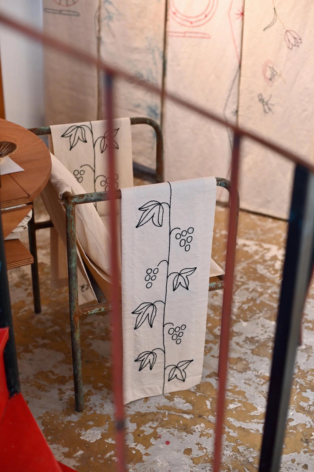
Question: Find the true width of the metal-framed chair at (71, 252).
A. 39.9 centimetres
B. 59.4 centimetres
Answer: B. 59.4 centimetres

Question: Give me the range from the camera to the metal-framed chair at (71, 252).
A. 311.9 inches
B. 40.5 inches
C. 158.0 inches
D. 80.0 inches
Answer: D. 80.0 inches

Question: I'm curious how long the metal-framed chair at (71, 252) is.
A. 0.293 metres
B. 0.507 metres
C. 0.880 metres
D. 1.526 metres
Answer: C. 0.880 metres

